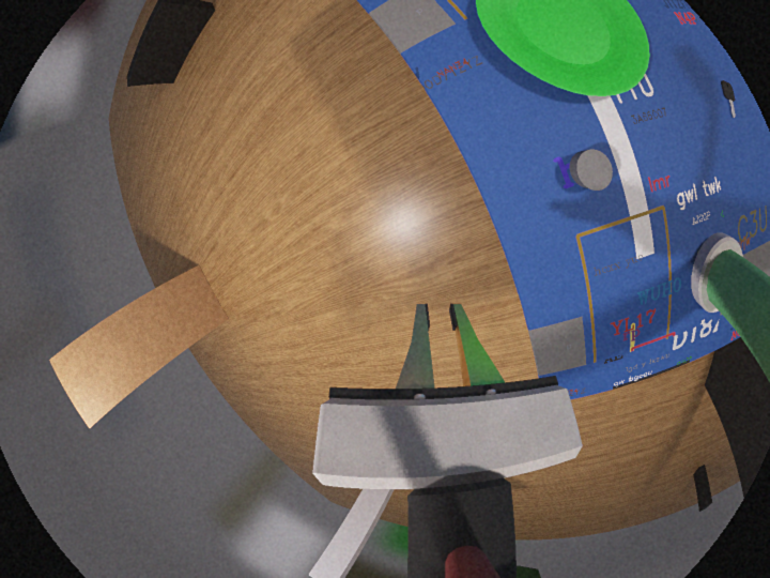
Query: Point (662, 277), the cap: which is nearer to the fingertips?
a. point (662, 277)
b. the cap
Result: b
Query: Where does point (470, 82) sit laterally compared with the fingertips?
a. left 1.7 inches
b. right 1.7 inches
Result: b
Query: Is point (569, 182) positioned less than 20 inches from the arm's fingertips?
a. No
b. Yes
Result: b
